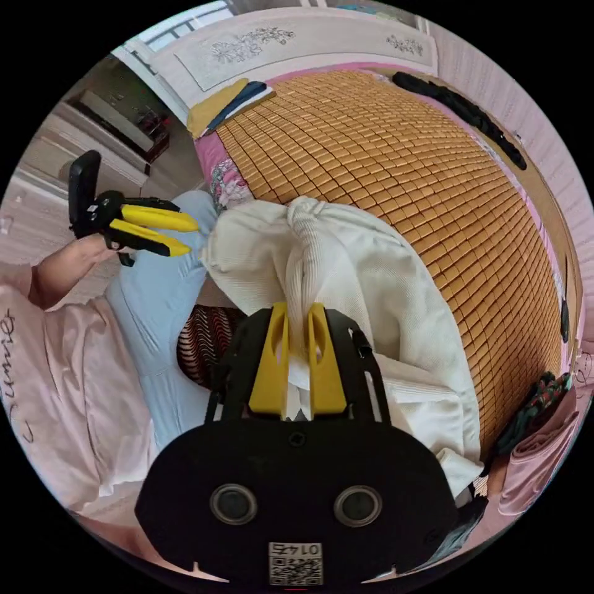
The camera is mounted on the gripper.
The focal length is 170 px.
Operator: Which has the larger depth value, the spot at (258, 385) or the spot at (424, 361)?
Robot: The spot at (424, 361).
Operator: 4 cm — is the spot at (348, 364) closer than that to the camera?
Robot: No.
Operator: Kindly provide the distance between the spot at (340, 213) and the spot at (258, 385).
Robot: ~21.8 cm.
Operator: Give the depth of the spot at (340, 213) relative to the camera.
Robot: ~20.7 cm.
